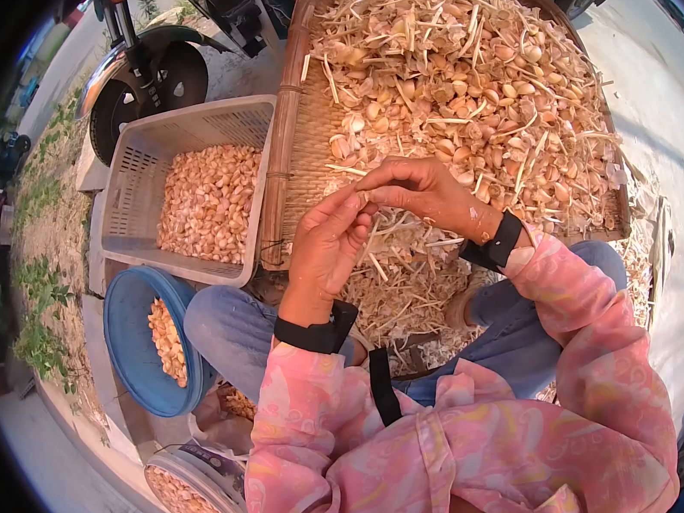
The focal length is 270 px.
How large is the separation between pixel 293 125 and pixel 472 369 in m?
0.435

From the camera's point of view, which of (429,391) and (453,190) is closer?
(453,190)

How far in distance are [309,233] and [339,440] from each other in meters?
0.295

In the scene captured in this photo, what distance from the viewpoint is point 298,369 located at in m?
0.252

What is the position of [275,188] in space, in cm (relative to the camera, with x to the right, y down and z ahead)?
(-9.5, -9.5, 36.0)

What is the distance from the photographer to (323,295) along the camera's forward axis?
0.861 ft

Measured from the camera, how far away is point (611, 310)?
152 mm

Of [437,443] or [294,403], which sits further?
[294,403]

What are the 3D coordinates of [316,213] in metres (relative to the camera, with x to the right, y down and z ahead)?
(-0.028, -0.046, 0.280)

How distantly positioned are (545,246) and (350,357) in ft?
1.516

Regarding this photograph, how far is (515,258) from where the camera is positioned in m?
0.223

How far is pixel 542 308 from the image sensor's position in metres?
0.252

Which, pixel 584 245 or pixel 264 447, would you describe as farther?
pixel 584 245

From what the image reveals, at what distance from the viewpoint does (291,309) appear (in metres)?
0.257

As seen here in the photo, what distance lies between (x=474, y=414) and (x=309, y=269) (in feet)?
0.739

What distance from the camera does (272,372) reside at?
25.7 centimetres

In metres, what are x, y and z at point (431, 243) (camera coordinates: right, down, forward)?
(0.132, -0.019, 0.377)

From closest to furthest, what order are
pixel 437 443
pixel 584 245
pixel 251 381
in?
pixel 437 443 → pixel 584 245 → pixel 251 381

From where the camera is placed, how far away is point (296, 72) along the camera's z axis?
331 mm

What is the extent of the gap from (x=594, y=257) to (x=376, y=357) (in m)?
0.390

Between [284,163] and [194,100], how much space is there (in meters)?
0.744

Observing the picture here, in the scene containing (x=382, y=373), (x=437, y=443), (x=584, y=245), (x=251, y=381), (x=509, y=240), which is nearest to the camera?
(x=437, y=443)

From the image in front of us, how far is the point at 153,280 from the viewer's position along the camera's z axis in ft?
1.320
